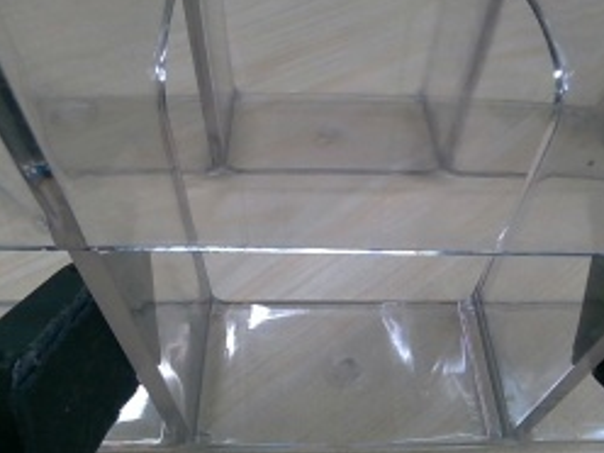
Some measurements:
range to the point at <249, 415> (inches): 5.2
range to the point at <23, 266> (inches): 6.6
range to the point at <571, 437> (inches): 5.2
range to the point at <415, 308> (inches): 6.2
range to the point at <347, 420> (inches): 5.3
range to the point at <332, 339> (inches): 5.9
